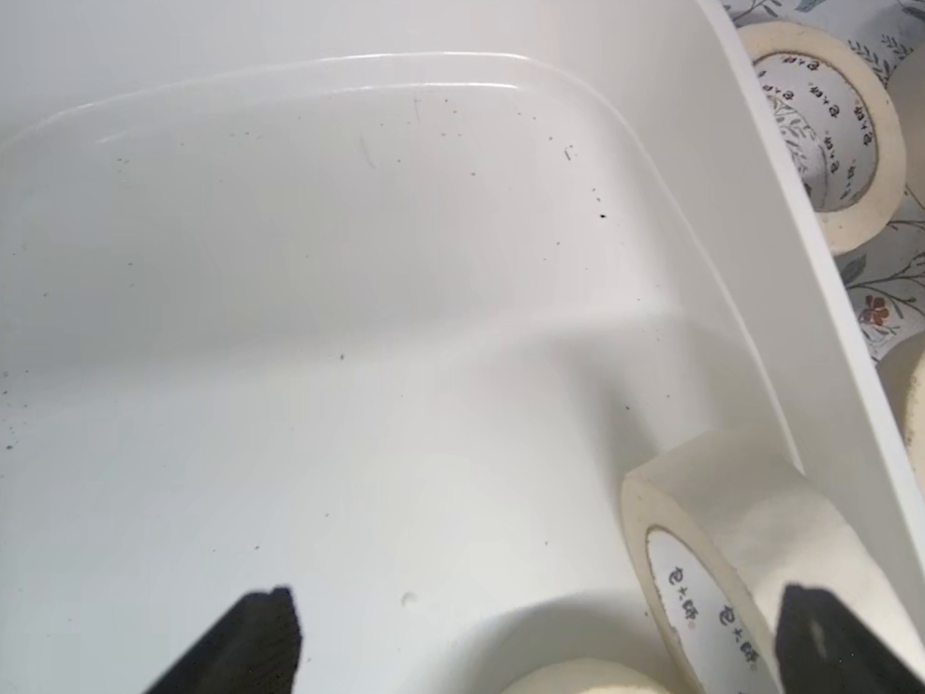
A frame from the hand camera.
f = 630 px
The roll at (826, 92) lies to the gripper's right.
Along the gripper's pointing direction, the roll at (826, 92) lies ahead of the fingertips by 11in.
